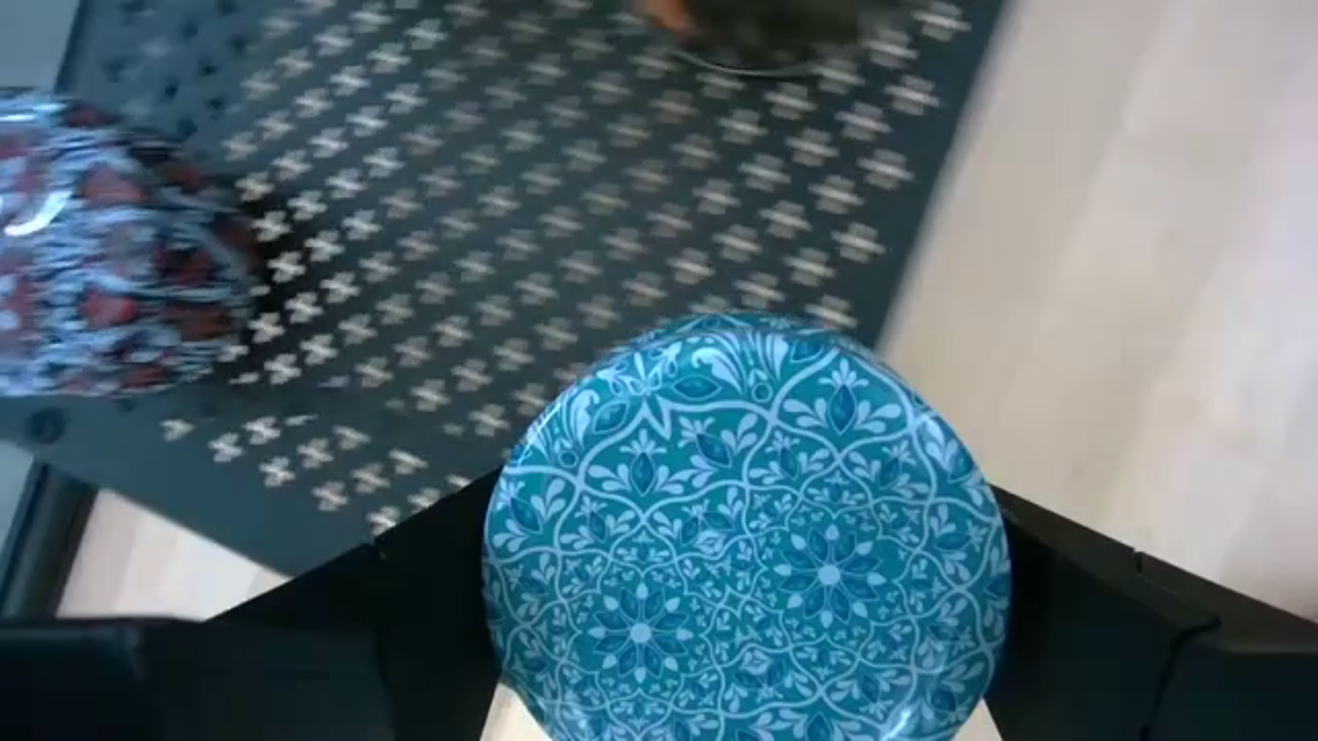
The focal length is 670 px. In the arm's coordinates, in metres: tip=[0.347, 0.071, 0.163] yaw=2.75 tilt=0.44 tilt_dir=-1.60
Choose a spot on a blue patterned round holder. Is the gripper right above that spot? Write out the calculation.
Blue patterned round holder: at (746, 538)
Spot straight below the gripper: (726, 494)
Offset right in the image ≈ 0.006 m
Offset up in the image ≈ -0.001 m
Image right, in the arm's axes = (cos(yaw), sin(yaw)) = (cos(2.75), sin(2.75)) = (-0.924, 0.382)
Image up, in the arm's axes = (-sin(yaw), cos(yaw)) = (-0.382, -0.924)
Move = offset right * image right + offset up * image up = 0.006 * (-0.924, 0.382) + (-0.001) * (-0.382, -0.924) = (-0.005, 0.003) m
New position = tip + move = (0.347, 0.071) + (-0.005, 0.003) = (0.342, 0.074) m
Length of the move = sqrt((-0.005)^2 + 0.003^2) = 0.006 m
Lined up (within 0.02 m)? 0.006 < 0.02, so yes
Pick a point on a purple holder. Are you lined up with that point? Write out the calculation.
Purple holder: at (93, 245)
Spot straight below the gripper: (726, 494)
Offset right in the image ≈ -0.123 m
Offset up in the image ≈ 0.047 m
Image right, in the arm's axes = (cos(yaw), sin(yaw)) = (cos(2.75), sin(2.75)) = (-0.924, 0.382)
Image up, in the arm's axes = (-sin(yaw), cos(yaw)) = (-0.382, -0.924)
Move = offset right * image right + offset up * image up = -0.123 * (-0.924, 0.382) + 0.047 * (-0.382, -0.924) = (0.096, -0.090) m
New position = tip + move = (0.347, 0.071) + (0.096, -0.090) = (0.443, -0.019) m
Length of the move = sqrt(0.096^2 + (-0.090)^2) = 0.132 m
Lined up (within 0.02 m)? 0.132 >= 0.02, so no
